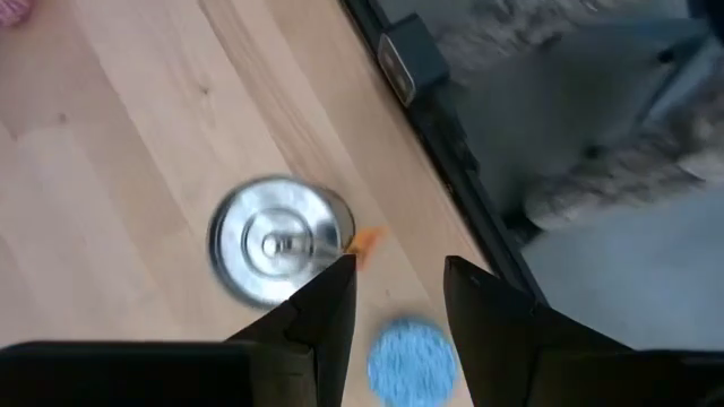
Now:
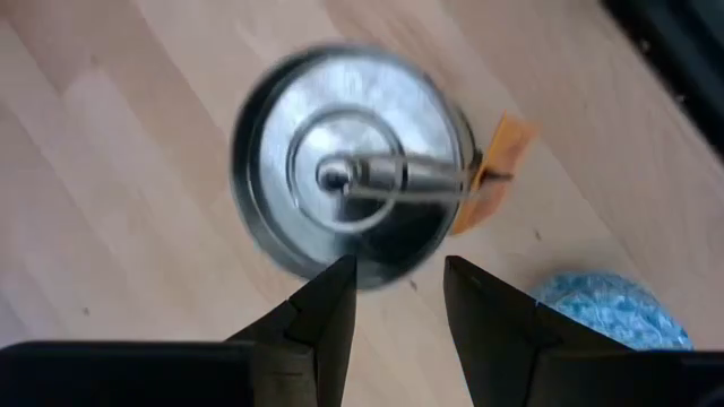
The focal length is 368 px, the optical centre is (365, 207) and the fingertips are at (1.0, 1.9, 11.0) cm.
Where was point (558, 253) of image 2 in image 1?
[399, 305]
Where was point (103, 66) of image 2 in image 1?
[70, 126]
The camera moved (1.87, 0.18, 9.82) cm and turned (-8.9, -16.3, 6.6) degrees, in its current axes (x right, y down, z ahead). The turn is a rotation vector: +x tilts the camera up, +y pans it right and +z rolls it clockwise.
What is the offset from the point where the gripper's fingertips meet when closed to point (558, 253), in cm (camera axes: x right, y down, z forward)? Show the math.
Same point in image 1: (399, 305)
Lens distortion: small
Without the rotation = (399, 305) rotated by (8.9, 16.3, -6.6) degrees = (516, 239)
Parallax in x = 516 - 558 = -42 px
Pixels from centre = 516 - 365 = 151 px
Depth = (focal length * move right - pixels from centre * move ahead) / parallax = (368 * 1.87 - 151 * 9.82) / (-42) = (688.16 - 1482.82) / (-42) = -794.66 / (-42) = 18.9 cm
Right of the camera = (x - centre x) * depth / focal length = (558 - 365) * 18.9 / 368 = 9.9 cm
Down from the camera = (y - centre y) * depth / focal length = (253 - 207) * 18.9 / 368 = 2.4 cm
Offset = (right, down, depth) - fingertips = (9.9, 2.4, 18.9) - (1.0, 1.9, 11.0) = (8.9, 0.5, 7.9) cm
If I closed now, would that point be between the fingertips? no
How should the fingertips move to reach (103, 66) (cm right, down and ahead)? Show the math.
Same point in image 1: (70, 126)
Lens distortion: small
Without the rotation = (70, 126) rotated by (8.9, 16.3, -6.6) degrees = (197, 107)
Parallax in x = 197 - 103 = 94 px
Pixels from centre = 197 - 365 = -168 px
Depth = (focal length * move right - pixels from centre * move ahead) / parallax = (368 * 1.87 - (-168) * 9.82) / 94 = (688.16 - (-1649.76)) / 94 = 2337.92 / 94 = 24.9 cm
Right of the camera ≈ -18.0 cm
Down from the camera ≈ -9.7 cm
Offset = (right, down, depth) - fingertips = (-18.0, -9.7, 24.9) - (1.0, 1.9, 11.0) = (-19.0, -11.6, 13.9) cm
If I closed now, would that point be between the fingertips? no
